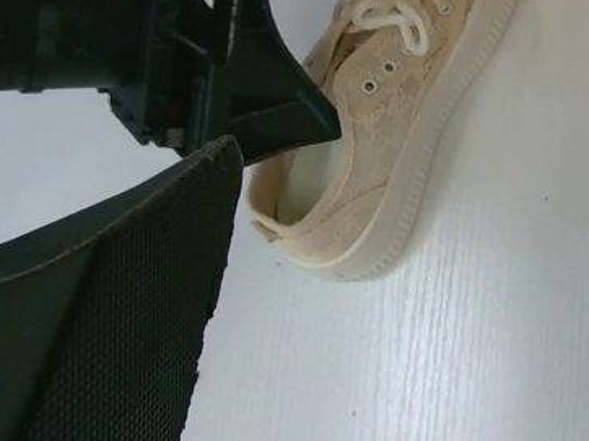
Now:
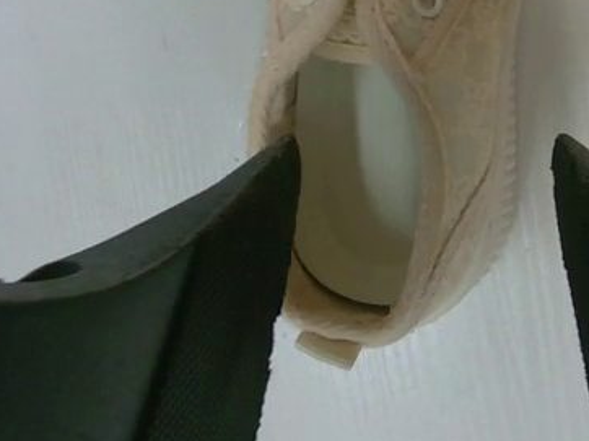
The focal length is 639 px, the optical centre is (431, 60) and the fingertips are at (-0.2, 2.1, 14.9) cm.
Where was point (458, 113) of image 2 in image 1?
[365, 145]
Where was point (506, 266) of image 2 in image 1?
[387, 286]
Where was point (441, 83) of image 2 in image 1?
[361, 127]
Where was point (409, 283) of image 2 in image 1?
[309, 215]
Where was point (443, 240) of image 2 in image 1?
[338, 204]
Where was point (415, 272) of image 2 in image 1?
[315, 211]
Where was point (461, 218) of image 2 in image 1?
[353, 200]
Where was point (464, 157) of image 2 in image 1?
[362, 169]
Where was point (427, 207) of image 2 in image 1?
[333, 183]
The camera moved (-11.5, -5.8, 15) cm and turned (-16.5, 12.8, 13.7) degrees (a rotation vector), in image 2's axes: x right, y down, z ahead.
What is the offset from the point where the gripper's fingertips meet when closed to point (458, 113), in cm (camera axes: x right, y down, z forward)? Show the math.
Same point in image 1: (365, 145)
Lens distortion: small
Corrected for the turn = (365, 145) rotated by (16.5, -12.8, -13.7) degrees = (216, -8)
Parallax in x = 216 - 458 = -242 px
Pixels from centre = 216 - 431 = -215 px
Depth = (focal length * move right - pixels from centre * move ahead) / parallax = (639 * (-11.5) - (-215) * 15) / (-242) = (-7348.5 - (-3225)) / (-242) = -4123.5 / (-242) = 17.0 cm
Right of the camera = (x - centre x) * depth / focal length = (458 - 431) * 17.0 / 639 = 0.7 cm
Down from the camera = (y - centre y) * depth / focal length = (113 - 60) * 17.0 / 639 = 1.4 cm
From the fingertips = (right, down, depth) - fingertips = (0.7, 1.4, 17.0) - (-0.2, 2.1, 14.9) = (0.9, -0.7, 2.1) cm
Would closing now pinch that exact spot? no
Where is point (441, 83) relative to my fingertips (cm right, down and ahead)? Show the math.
Same point in image 1: (361, 127)
Lens distortion: small
Corrected for the turn = (361, 127) rotated by (16.5, -12.8, -13.7) degrees = (206, -25)
Parallax in x = 206 - 441 = -235 px
Pixels from centre = 206 - 431 = -225 px
Depth = (focal length * move right - pixels from centre * move ahead) / parallax = (639 * (-11.5) - (-225) * 15) / (-235) = (-7348.5 - (-3375)) / (-235) = -3973.5 / (-235) = 16.9 cm
Right of the camera = (x - centre x) * depth / focal length = (441 - 431) * 16.9 / 639 = 0.3 cm
Down from the camera = (y - centre y) * depth / focal length = (83 - 60) * 16.9 / 639 = 0.6 cm
From the fingertips = (right, down, depth) - fingertips = (0.3, 0.6, 16.9) - (-0.2, 2.1, 14.9) = (0.5, -1.5, 2.0) cm
Would closing now pinch that exact spot? no
